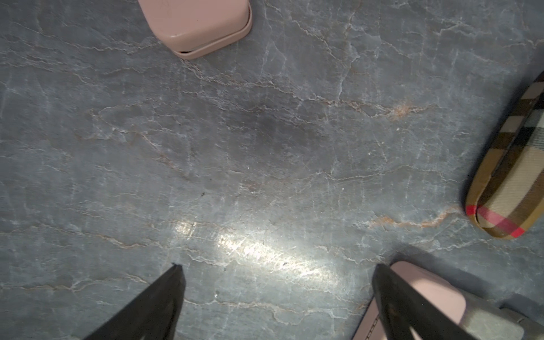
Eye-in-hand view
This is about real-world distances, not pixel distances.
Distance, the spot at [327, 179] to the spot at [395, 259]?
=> I get 109mm.
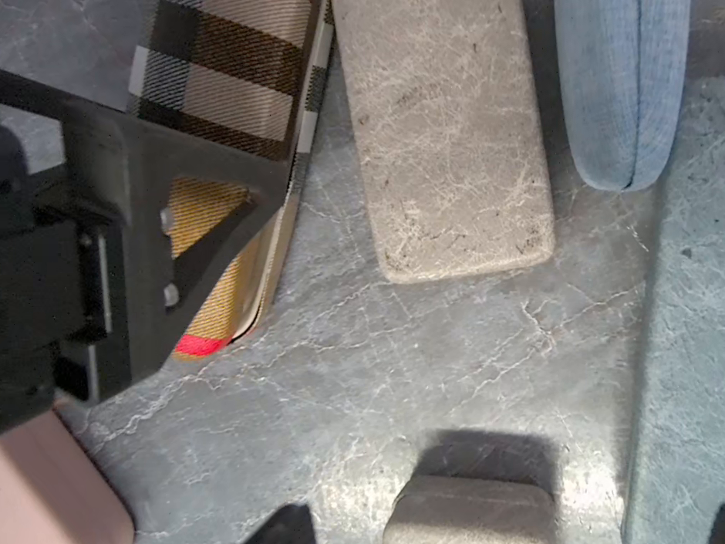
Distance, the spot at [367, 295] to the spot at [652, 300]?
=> I get 122mm.
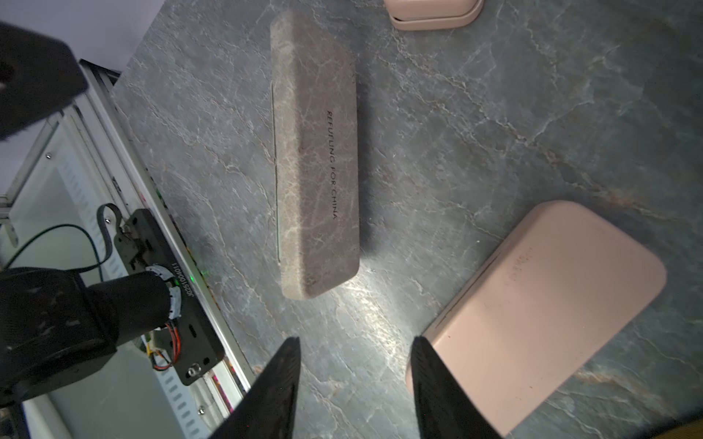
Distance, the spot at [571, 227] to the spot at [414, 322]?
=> I get 123mm.
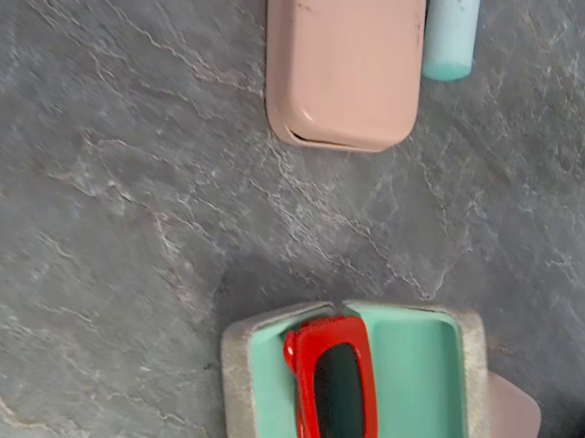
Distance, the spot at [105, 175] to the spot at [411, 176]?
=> I get 162mm.
